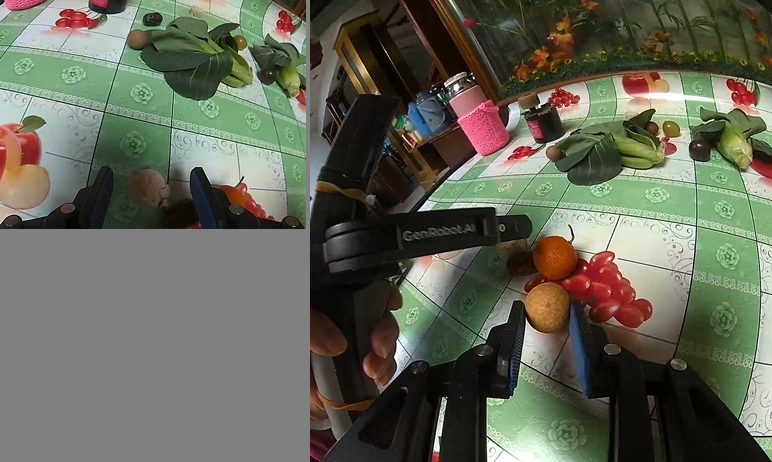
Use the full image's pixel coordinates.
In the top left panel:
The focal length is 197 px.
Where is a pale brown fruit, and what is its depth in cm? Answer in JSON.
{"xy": [148, 188], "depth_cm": 13.9}
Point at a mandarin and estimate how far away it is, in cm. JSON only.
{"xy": [233, 193], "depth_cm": 15.1}
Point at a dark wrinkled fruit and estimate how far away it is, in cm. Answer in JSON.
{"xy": [180, 215], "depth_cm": 12.7}
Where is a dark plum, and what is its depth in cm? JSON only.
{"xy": [268, 75], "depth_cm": 23.6}
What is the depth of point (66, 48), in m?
0.187
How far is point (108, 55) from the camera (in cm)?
19.5
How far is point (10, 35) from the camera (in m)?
0.180
